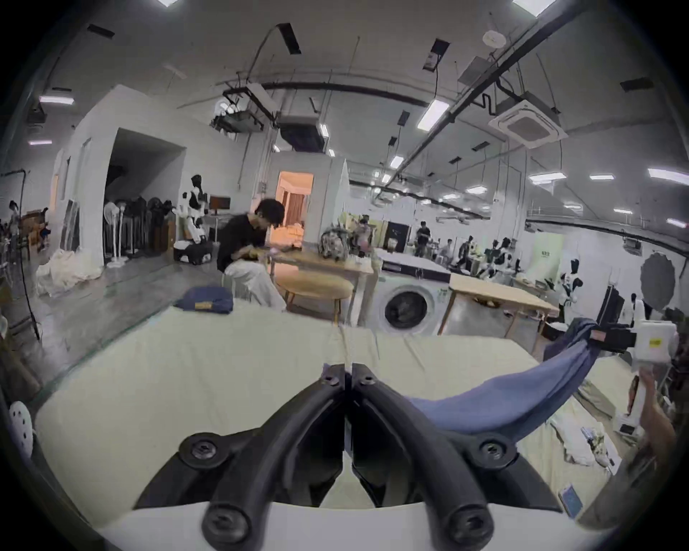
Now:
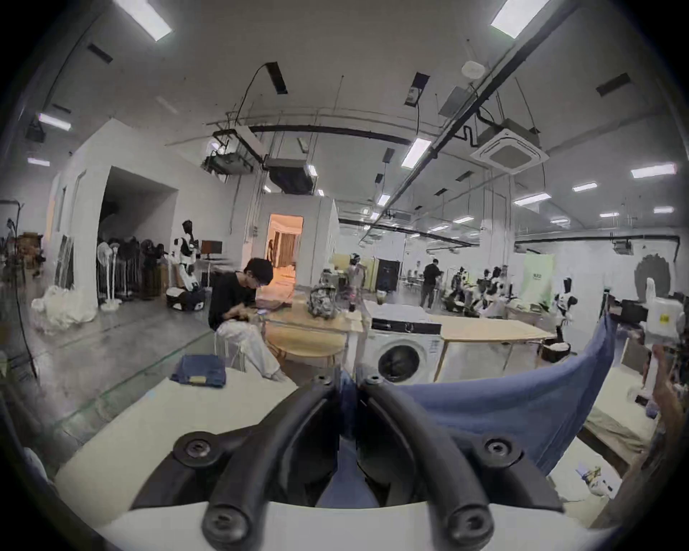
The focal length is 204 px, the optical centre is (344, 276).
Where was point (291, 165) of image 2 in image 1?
[304, 122]
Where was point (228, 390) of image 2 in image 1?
[235, 319]
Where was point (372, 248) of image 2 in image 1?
[382, 212]
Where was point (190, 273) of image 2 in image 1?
[198, 226]
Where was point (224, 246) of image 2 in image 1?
[232, 202]
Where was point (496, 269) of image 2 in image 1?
[505, 240]
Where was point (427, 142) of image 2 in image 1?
[445, 106]
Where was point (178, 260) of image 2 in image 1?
[186, 213]
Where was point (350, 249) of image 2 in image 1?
[359, 211]
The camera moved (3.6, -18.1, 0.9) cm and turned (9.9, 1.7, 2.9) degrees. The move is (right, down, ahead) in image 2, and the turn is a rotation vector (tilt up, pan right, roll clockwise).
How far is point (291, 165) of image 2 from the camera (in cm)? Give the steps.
In image 1: (304, 122)
Lens distortion: too large to triangulate
Estimated depth ≈ 453.2 cm
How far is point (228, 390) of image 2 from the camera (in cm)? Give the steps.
In image 1: (235, 319)
Lens distortion: too large to triangulate
Estimated depth ≈ 74.3 cm
